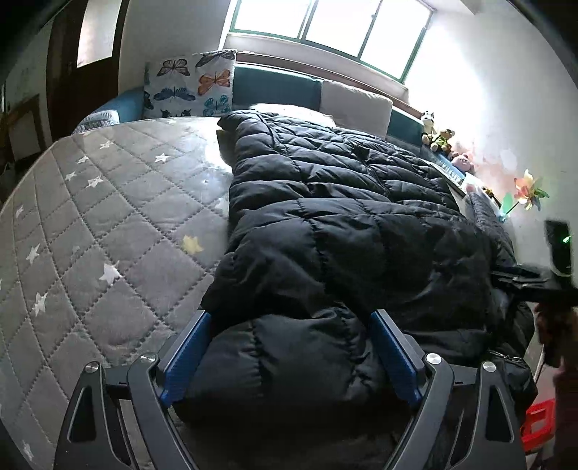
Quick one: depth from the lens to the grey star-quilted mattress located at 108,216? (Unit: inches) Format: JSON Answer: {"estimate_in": 6.4}
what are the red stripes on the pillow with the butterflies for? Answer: the butterfly pillow doesn't have red stripes, it's a pale pillow printed with blue, orange and dark butterflies.
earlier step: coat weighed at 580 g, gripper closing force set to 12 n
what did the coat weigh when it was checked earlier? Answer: the coat weighed 580 g.
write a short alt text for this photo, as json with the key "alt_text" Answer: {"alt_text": "a black puffer coat lying on a grey quilted bed with a star pattern, with black and blue gripper fingers in front"}
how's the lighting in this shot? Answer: bright daylight from the window, coat in shadow
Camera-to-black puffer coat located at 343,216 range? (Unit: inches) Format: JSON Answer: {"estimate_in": 6.0}
